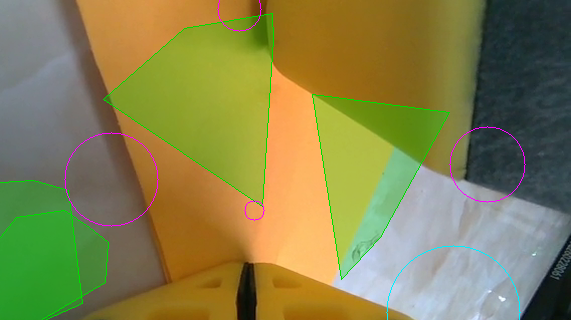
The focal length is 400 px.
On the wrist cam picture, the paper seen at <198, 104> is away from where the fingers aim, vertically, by 45 mm up.
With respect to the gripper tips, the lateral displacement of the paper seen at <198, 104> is 9 mm left.
